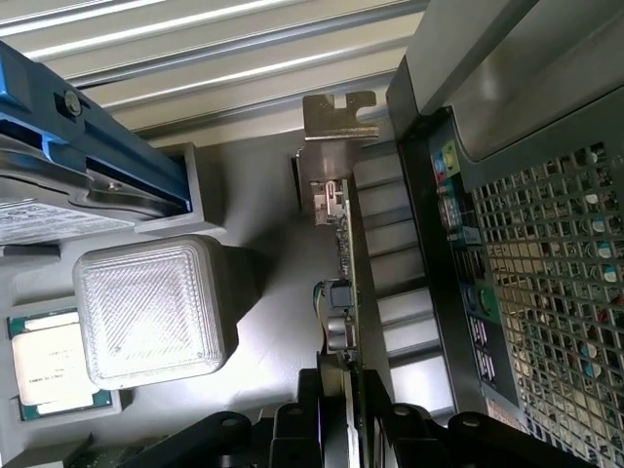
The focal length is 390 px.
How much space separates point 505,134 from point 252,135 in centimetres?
13.8

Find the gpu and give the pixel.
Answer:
(341, 255)

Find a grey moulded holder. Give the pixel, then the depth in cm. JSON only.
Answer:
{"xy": [263, 321], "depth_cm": 21.6}

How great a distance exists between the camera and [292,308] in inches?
8.51

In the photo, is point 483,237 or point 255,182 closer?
point 483,237

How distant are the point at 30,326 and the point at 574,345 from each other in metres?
0.249

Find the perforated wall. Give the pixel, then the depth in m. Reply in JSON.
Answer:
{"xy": [547, 292], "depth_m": 0.129}

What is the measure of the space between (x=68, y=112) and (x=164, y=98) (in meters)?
0.138

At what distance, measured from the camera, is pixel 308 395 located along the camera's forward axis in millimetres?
114

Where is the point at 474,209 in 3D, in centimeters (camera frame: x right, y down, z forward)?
(7.2, -1.3, 16.9)

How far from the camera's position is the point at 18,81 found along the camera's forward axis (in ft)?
0.262

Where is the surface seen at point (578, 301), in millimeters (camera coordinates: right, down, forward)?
(80, 19, 114)

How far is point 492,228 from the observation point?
15.7cm

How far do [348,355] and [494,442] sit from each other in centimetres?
5.3

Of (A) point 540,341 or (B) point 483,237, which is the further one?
(B) point 483,237

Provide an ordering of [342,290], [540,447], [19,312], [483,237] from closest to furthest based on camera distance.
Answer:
1. [540,447]
2. [342,290]
3. [483,237]
4. [19,312]

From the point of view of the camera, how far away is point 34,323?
205 mm

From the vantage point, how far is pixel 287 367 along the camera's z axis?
21.5cm

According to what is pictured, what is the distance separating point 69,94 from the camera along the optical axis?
0.101m

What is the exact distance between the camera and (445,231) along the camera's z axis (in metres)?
0.204
